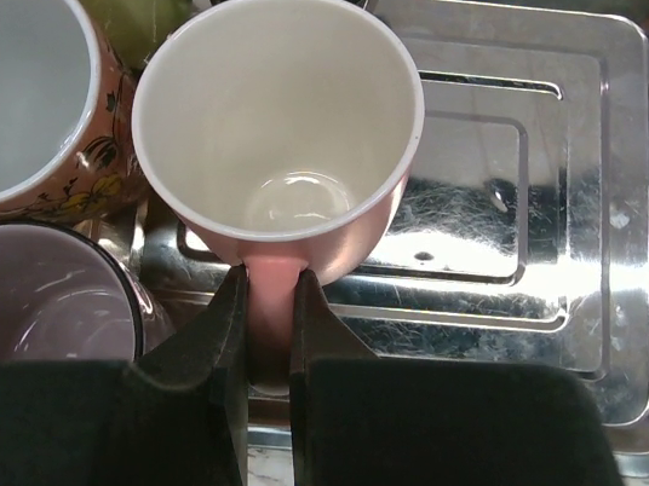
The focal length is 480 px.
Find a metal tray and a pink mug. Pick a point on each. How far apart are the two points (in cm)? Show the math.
Metal tray: at (529, 249), depth: about 24.4 cm
Pink mug: at (279, 104), depth: about 17.3 cm
Difference in the image plane: about 13.9 cm
Depth difference = 24.4 - 17.3 = 7.1 cm
Straight-line distance = sqrt(difference in the image plane^2 + depth difference^2) = sqrt(13.9^2 + 7.1^2) = 15.6 cm
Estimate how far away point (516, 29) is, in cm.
26.2
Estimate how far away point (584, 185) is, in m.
0.250
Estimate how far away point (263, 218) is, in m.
0.192
